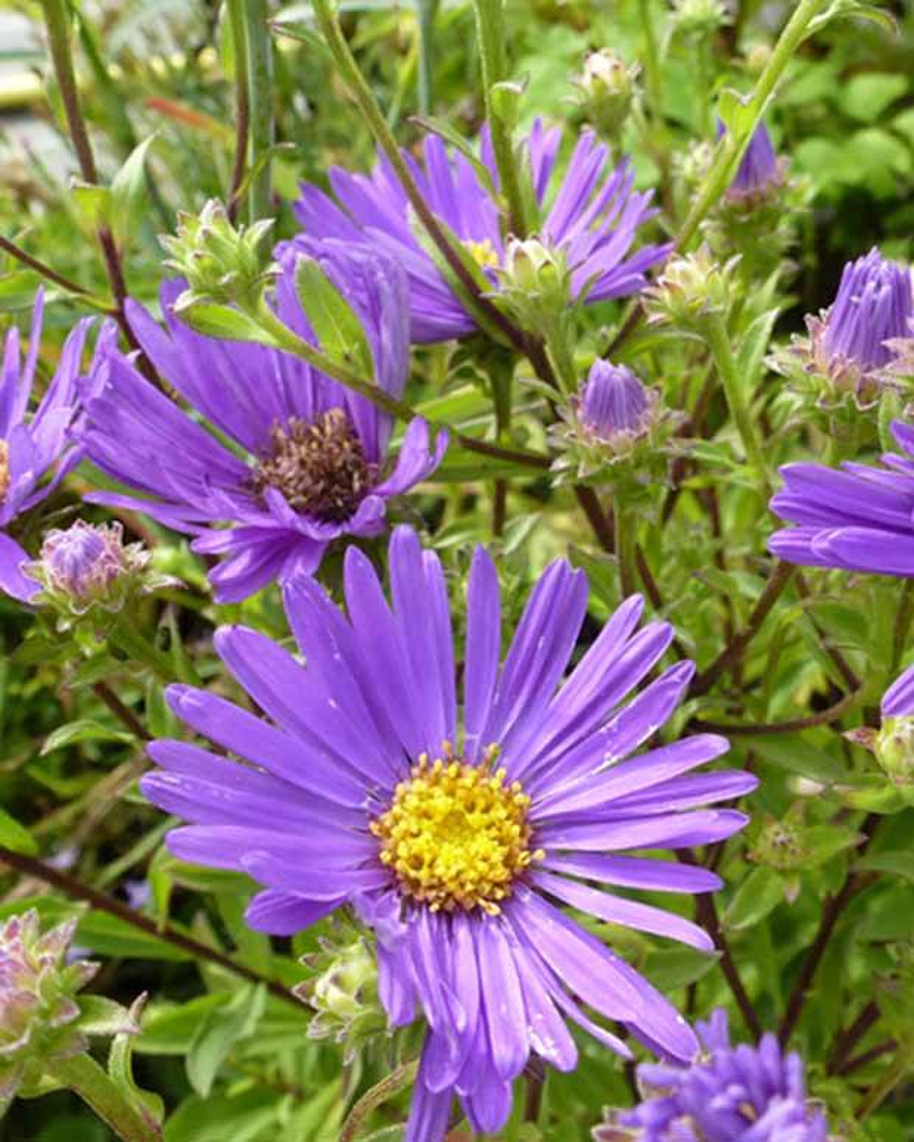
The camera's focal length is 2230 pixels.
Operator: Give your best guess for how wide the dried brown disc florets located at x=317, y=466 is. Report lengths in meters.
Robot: ~0.010 meters
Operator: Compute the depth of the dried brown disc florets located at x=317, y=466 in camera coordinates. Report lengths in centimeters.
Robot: ~20.7 centimeters
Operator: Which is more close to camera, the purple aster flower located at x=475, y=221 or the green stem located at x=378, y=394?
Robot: The green stem
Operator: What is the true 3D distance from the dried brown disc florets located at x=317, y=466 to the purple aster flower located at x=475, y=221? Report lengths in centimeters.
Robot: ~3.6 centimeters
